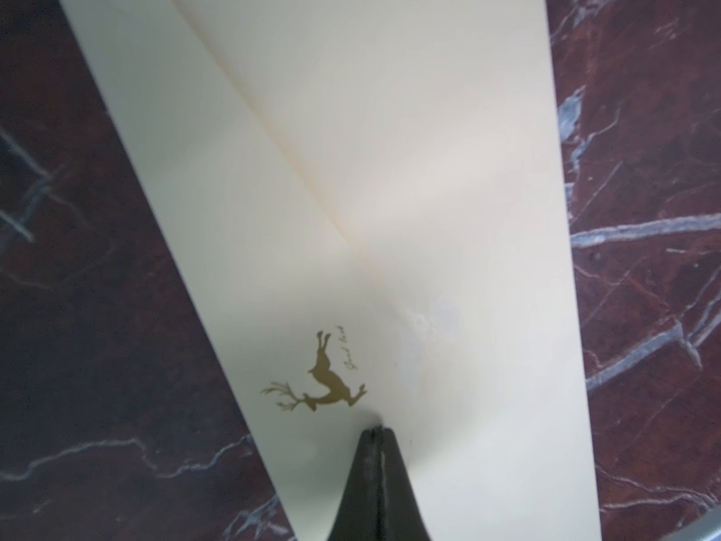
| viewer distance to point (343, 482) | 0.10 metres |
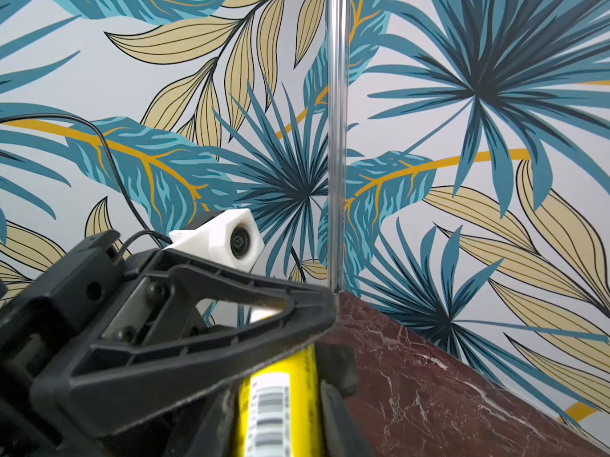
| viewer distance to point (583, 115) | 0.44 metres |
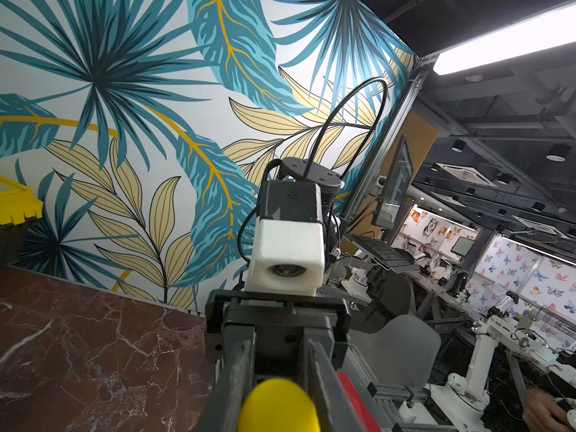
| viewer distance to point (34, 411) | 0.36 metres |
